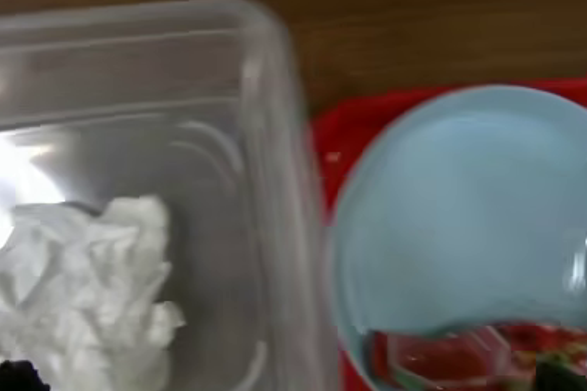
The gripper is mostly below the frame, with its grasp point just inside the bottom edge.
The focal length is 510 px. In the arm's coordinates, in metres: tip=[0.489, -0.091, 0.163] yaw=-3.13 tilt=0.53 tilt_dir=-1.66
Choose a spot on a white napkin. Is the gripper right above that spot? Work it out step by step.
White napkin: at (59, 309)
Where the gripper would land: (269, 297)
Error right in the image ≈ -0.091 m
Error up in the image ≈ -0.002 m
Image right, in the arm's axes = (cos(yaw), sin(yaw)) = (cos(-3.13), sin(-3.13)) = (-1.000, -0.012)
Image up, in the arm's axes = (-sin(yaw), cos(yaw)) = (0.012, -1.000)
Move = error right × image right + error up × image up = -0.091 × (-1.000, -0.012) + (-0.002) × (0.012, -1.000) = (0.091, 0.003) m
Target = tip + move = (0.489, -0.091) + (0.091, 0.003) = (0.580, -0.088) m
Distance to move = √(0.091² + 0.003²) = 0.091 m
Lined up (within 0.02 m)? 0.091 ≥ 0.02, so no
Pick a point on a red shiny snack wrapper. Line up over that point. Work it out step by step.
Red shiny snack wrapper: at (471, 365)
Where the gripper would land: (269, 297)
Error right in the image ≈ 0.101 m
Error up in the image ≈ -0.032 m
Image right, in the arm's axes = (cos(yaw), sin(yaw)) = (cos(-3.13), sin(-3.13)) = (-1.000, -0.012)
Image up, in the arm's axes = (-sin(yaw), cos(yaw)) = (0.012, -1.000)
Move = error right × image right + error up × image up = 0.101 × (-1.000, -0.012) + (-0.032) × (0.012, -1.000) = (-0.101, 0.031) m
Target = tip + move = (0.489, -0.091) + (-0.101, 0.031) = (0.388, -0.060) m
Distance to move = √((-0.101)² + 0.031²) = 0.106 m
Lined up to begin with (within 0.02 m)? 0.106 ≥ 0.02, so no
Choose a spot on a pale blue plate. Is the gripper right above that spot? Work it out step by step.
Pale blue plate: at (502, 222)
Where the gripper would land: (269, 297)
Error right in the image ≈ 0.125 m
Error up in the image ≈ 0.040 m
Image right, in the arm's axes = (cos(yaw), sin(yaw)) = (cos(-3.13), sin(-3.13)) = (-1.000, -0.012)
Image up, in the arm's axes = (-sin(yaw), cos(yaw)) = (0.012, -1.000)
Move = error right × image right + error up × image up = 0.125 × (-1.000, -0.012) + 0.040 × (0.012, -1.000) = (-0.125, -0.042) m
Target = tip + move = (0.489, -0.091) + (-0.125, -0.042) = (0.364, -0.133) m
Distance to move = √((-0.125)² + (-0.042)²) = 0.132 m
Lined up (within 0.02 m)? 0.132 ≥ 0.02, so no
